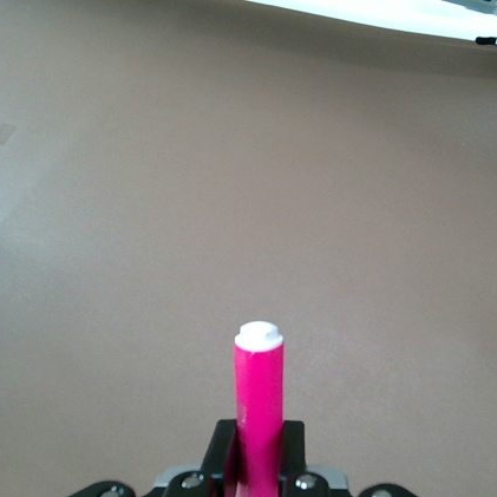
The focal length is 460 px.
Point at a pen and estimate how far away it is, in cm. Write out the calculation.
Location: (259, 449)
Edges: (239, 443), (281, 443)
Apparent size = 281 - 239 = 42 px
Physical size: about 1.3 cm
Depth = focal length * physical size / apparent size = 460 * 1.3 / 42 = 14.2 cm
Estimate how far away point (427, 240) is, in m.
0.380
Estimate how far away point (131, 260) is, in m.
0.419
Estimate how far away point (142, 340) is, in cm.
38.1
